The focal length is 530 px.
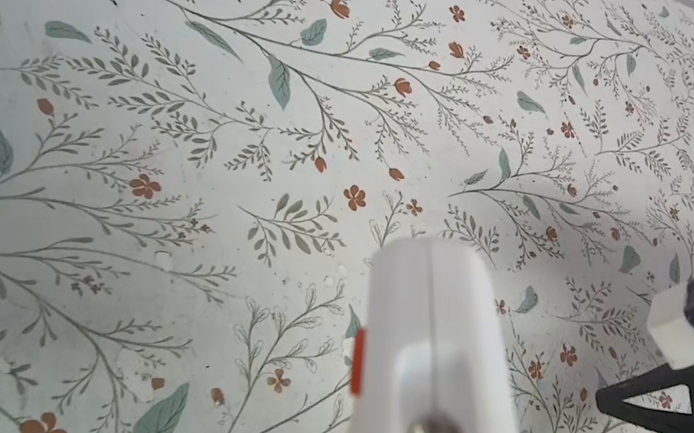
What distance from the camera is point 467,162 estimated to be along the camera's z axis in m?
0.411

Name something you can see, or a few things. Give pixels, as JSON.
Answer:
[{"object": "red button", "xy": [358, 359]}]

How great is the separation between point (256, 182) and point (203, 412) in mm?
130

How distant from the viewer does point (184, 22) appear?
367 mm

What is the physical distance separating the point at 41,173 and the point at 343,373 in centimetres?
19.0

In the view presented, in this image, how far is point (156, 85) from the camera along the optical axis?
1.130 feet

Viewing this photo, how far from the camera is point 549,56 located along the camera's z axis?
1.637 ft

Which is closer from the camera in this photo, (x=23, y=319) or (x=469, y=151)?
(x=23, y=319)

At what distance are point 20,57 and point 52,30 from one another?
0.080ft

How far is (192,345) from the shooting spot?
0.973 feet

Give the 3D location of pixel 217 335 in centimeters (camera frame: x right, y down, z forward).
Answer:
(-6.9, 6.2, 30.3)

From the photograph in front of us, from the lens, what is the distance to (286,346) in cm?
31.2

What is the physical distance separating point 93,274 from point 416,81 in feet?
0.853

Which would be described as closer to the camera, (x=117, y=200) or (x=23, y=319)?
(x=23, y=319)

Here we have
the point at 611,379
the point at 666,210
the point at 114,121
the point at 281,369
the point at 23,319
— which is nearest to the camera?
the point at 23,319

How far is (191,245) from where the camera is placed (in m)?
0.316

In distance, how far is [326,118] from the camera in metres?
0.380

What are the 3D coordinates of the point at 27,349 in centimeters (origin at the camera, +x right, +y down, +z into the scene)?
(-14.7, 6.0, 27.2)
